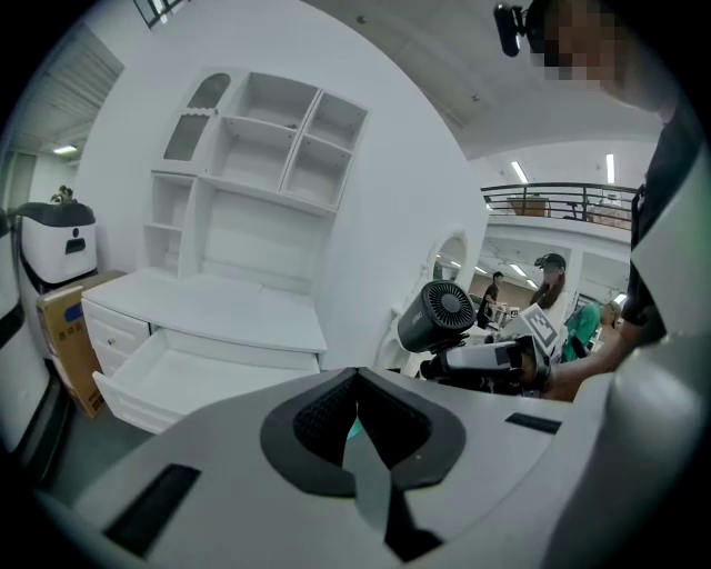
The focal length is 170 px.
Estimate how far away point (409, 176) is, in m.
1.114
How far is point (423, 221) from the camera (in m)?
1.271
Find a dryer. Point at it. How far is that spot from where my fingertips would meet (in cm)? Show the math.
Where the fingertips would meet: pixel (367, 361), depth ≈ 11.0 cm
Dryer: pixel (437, 316), depth ≈ 17.6 cm
Ahead = object depth - fingertip depth = 17.6 - 11.0 = 6.6 cm
Right of the fingertips ≈ 8.4 cm
Down from the fingertips ≈ -1.8 cm
Straight-line distance = sqrt(ahead^2 + right^2 + down^2) = sqrt(6.6^2 + 8.4^2 + (-1.8)^2) = 10.8 cm
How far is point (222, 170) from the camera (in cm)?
69.4
